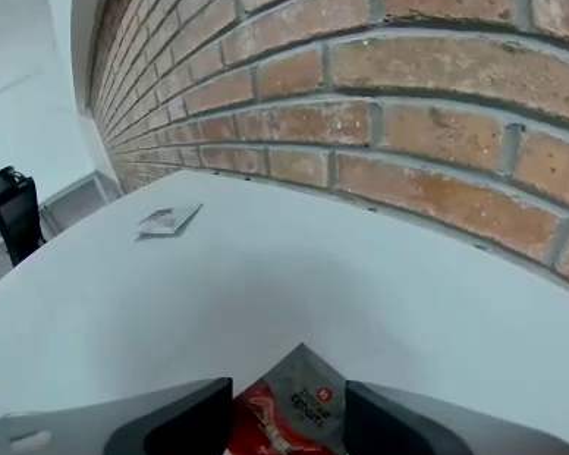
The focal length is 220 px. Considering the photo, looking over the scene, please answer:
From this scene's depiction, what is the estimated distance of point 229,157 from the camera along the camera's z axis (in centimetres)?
40.7

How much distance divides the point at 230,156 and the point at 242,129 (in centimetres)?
6.7

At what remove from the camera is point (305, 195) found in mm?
299

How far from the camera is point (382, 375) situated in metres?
0.094

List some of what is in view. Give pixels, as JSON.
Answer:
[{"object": "red packet", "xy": [289, 446]}]

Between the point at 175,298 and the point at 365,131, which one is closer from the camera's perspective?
the point at 175,298

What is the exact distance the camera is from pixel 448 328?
0.360ft

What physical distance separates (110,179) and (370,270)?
3.015 metres

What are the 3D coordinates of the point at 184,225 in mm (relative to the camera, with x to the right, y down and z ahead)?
(-131, -6, 280)

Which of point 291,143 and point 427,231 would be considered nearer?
point 427,231

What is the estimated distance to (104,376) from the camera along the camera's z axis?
4.25 inches

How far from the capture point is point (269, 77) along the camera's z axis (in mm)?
264

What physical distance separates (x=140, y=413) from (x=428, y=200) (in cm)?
24.8

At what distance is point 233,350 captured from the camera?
0.120 metres

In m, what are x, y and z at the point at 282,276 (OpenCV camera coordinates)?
(-0.002, 0.039, 0.172)

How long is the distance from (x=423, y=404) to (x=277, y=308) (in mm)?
107

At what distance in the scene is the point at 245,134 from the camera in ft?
1.134

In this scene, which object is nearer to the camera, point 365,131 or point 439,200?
point 439,200
